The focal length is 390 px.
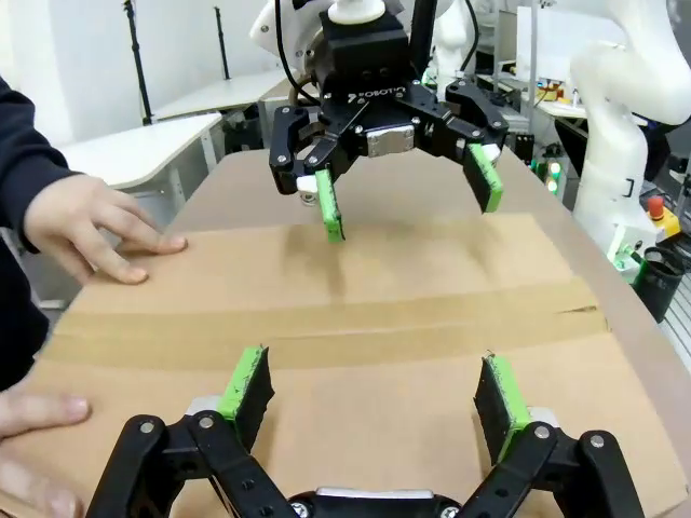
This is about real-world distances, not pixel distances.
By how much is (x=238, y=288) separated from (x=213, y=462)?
0.167 m

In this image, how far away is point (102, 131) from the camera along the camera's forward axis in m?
1.425

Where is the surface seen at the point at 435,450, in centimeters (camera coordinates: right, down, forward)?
(3.4, 7.1, 13.5)

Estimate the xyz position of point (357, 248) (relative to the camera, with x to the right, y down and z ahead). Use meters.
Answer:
(0.009, -0.011, 0.270)

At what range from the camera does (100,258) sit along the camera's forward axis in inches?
9.84

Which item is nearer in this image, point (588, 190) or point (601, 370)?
point (601, 370)

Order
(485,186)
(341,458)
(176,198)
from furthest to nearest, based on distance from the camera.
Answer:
(176,198)
(485,186)
(341,458)

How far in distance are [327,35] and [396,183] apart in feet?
1.261

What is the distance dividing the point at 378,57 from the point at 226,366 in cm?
20.9

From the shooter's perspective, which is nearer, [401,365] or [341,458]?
[341,458]

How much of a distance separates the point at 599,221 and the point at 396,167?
0.368 m

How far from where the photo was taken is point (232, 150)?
97.31 inches

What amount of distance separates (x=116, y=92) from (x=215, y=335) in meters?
1.820

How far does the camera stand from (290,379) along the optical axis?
7.03 inches

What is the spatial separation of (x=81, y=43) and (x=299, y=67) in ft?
5.259

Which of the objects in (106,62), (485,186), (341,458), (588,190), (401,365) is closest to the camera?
(341,458)

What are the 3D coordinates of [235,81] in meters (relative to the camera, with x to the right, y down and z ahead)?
(-0.629, -1.057, 2.029)

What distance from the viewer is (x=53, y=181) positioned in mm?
261

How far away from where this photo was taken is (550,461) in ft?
0.281

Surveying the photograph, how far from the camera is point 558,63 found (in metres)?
1.390

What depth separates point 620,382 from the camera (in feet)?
0.470

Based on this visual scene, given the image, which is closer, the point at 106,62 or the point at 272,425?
the point at 272,425

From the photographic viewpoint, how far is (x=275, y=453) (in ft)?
0.455
